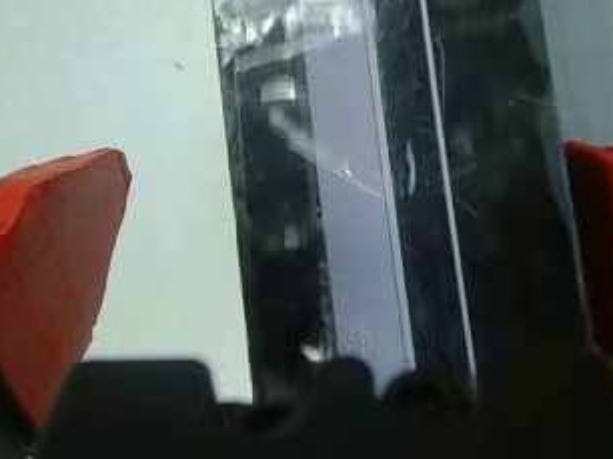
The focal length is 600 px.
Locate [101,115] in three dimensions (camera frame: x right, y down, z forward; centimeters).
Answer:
(-4.6, -2.6, 13.9)

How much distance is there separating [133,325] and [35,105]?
59 mm

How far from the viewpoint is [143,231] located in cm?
13.3

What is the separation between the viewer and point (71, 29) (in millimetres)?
143

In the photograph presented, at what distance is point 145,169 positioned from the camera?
13.4 cm

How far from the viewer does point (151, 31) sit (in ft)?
0.442

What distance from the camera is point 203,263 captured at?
0.416 ft

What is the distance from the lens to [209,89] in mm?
128

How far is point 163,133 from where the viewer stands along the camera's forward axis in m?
0.132

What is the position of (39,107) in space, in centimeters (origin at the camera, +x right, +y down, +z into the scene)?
(-6.3, -2.9, 14.6)

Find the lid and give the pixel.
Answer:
(377, 3)

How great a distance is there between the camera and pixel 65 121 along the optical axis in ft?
0.468
